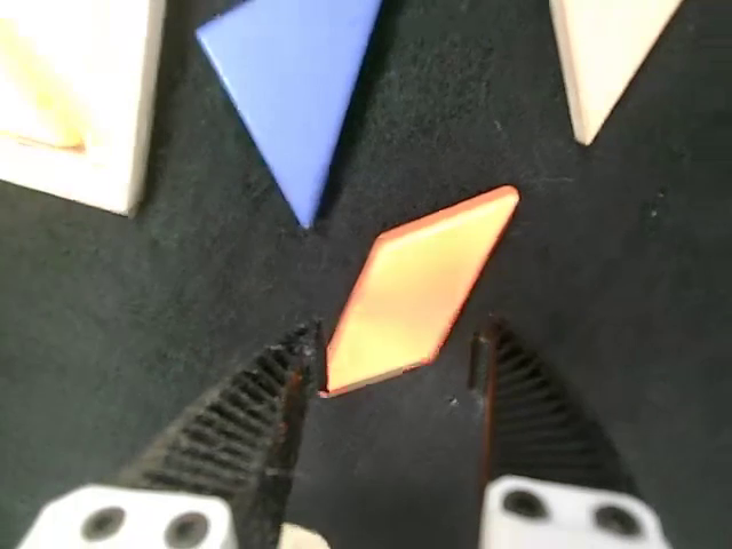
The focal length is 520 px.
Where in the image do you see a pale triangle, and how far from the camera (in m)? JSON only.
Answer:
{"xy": [606, 52], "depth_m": 0.111}

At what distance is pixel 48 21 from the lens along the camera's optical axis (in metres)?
0.112

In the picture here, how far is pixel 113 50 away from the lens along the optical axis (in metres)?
0.112

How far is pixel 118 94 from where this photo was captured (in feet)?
0.378

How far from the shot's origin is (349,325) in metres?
0.139

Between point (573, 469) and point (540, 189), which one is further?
point (540, 189)

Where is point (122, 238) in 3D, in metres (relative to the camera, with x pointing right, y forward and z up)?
(-0.061, 0.134, 0.007)

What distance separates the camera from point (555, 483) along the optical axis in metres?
0.079

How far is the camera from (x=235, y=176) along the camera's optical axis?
128 mm

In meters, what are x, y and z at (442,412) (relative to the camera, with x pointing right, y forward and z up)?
(0.025, 0.157, -0.044)

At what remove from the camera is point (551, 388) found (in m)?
0.100

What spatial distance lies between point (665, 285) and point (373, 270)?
8.0cm

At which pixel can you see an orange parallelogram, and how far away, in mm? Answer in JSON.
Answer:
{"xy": [418, 291], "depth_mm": 135}

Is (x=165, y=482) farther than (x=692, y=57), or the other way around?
(x=692, y=57)

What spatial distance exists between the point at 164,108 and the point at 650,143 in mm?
117

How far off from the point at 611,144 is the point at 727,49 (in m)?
0.032

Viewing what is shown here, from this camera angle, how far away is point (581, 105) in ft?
0.377

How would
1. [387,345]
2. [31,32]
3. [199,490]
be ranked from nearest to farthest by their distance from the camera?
[199,490] < [31,32] < [387,345]

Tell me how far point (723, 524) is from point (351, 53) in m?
0.195
